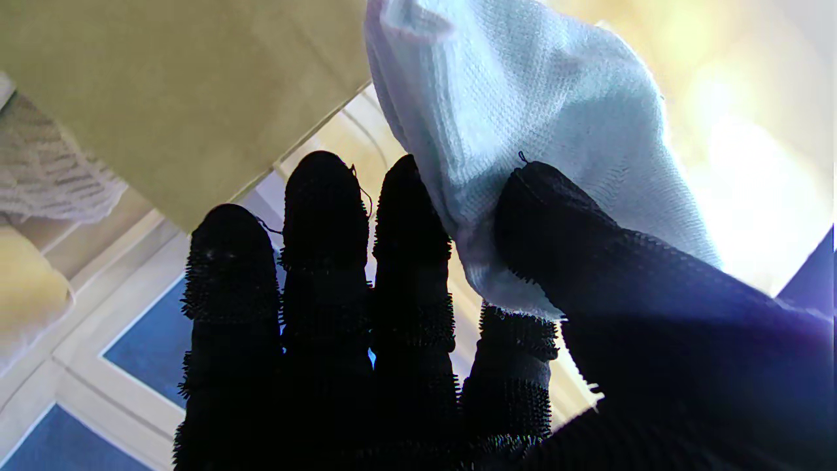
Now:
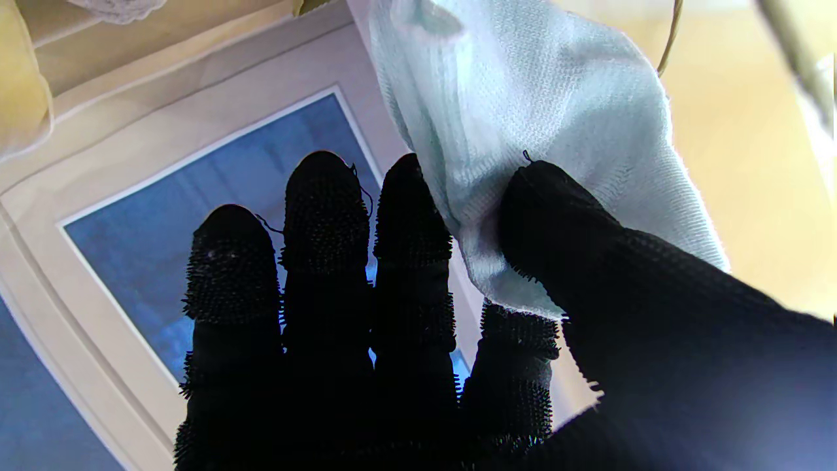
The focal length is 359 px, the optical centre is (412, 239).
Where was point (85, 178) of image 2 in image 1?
[106, 322]
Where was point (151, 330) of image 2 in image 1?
[178, 398]
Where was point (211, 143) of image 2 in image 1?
[180, 273]
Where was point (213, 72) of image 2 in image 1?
[167, 233]
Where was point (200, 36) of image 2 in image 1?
[151, 214]
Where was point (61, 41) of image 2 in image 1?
[59, 245]
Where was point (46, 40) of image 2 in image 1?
[48, 247]
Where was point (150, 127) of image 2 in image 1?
[138, 277]
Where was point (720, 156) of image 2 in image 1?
hidden
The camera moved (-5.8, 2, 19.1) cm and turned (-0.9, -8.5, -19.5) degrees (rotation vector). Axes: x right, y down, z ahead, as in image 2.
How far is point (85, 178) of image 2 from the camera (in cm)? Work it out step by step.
Match in image 1: (106, 322)
Lens distortion: small
With the camera's turn undone = (106, 322) rotated by (0.9, 8.5, 19.5) degrees = (180, 221)
Shift in x = 180 − 85 = 95 px
Pixels from centre = 180 − 412 = -232 px
Depth = (focal length × move right − pixels from centre × move ahead) ÷ shift = (359 × (-5.8) − (-232) × 19.1) ÷ 95 = (-2082.2 − (-4431.2)) ÷ 95 = 2349 ÷ 95 = 24.7 cm
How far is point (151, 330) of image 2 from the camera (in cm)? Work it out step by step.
Match in image 1: (178, 398)
Lens distortion: small
With the camera's turn undone = (178, 398) rotated by (0.9, 8.5, 19.5) degrees = (214, 307)
Shift in x = 214 − 151 = 63 px
Pixels from centre = 214 − 412 = -198 px
Depth = (focal length × move right − pixels from centre × move ahead) ÷ shift = (359 × (-5.8) − (-198) × 19.1) ÷ 63 = (-2082.2 − (-3781.8)) ÷ 63 = 1699.6 ÷ 63 = 27.0 cm
